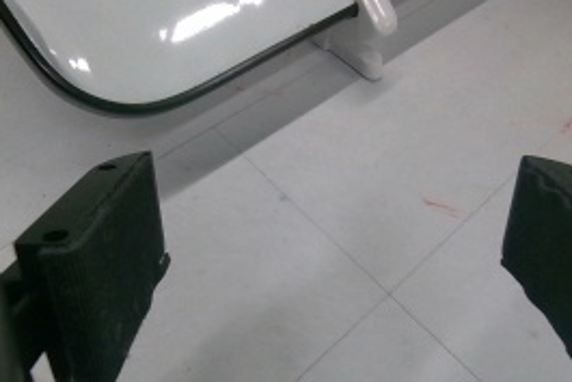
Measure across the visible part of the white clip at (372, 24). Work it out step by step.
Physical size ≈ 3.3 cm
Endpoints: (344, 62), (390, 2)
Apparent size = sqrt((390 - 344)^2 + (62 - 2)^2) = 76 px
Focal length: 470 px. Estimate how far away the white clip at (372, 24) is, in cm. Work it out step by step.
Depth = focal length * physical size / apparent size = 470 * 3.3 / 76 = 20.4 cm
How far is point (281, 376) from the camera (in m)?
0.14
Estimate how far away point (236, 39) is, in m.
0.15
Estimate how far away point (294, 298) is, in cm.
14.8
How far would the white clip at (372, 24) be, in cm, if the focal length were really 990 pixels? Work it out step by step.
Depth = focal length * physical size / apparent size = 990 * 3.3 / 76 = 43.0 cm
